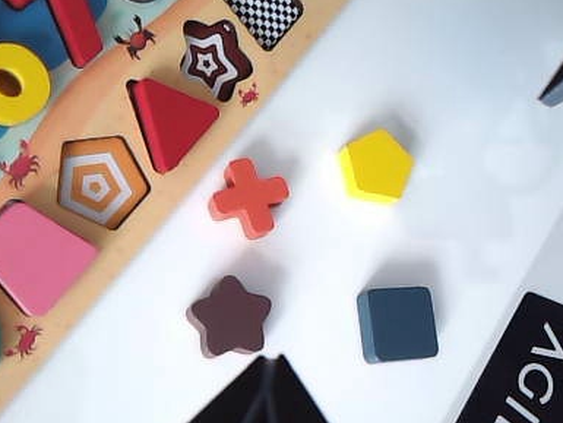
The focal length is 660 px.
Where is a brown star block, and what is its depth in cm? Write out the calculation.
Position in the image: (227, 316)
Edges: (202, 347), (262, 296)
Apparent size = sqrt((262 - 202)**2 + (347 - 296)**2) = 79 px
Physical size ~ 3.7 cm
Distance = focal length * physical size / apparent size = 660 * 3.7 / 79 = 30.9 cm
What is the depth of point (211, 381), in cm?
29.4
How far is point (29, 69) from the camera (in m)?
0.264
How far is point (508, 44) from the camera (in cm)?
40.7
